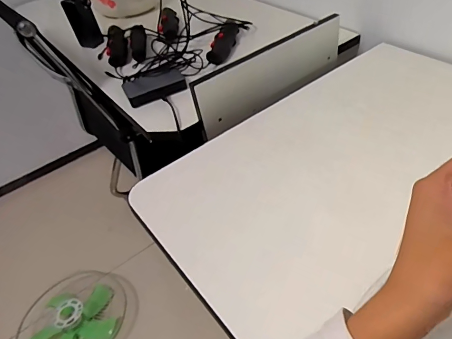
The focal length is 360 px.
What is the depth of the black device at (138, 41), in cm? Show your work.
Opposite edges: (138, 25), (138, 63)
True size ≈ 10.4 cm
Size in the image = 63 - 25 = 38 px
Depth = focal length * true size / size in the image = 360 * 10.4 / 38 = 98.5 cm
